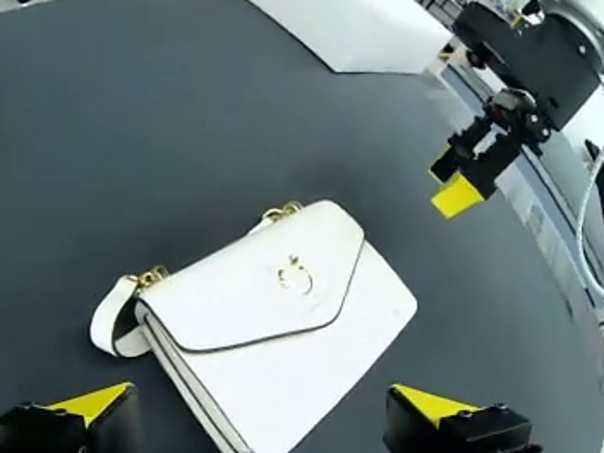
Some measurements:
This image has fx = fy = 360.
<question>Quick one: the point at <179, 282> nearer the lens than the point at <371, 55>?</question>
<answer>Yep.</answer>
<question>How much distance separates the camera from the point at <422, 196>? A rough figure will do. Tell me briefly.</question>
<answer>21 inches or so.</answer>
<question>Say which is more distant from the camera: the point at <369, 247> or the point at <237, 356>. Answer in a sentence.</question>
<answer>The point at <369, 247> is further away.</answer>
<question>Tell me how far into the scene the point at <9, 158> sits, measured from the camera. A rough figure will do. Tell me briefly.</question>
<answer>Roughly 10 inches.</answer>
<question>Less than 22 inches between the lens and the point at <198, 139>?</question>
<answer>Yep.</answer>
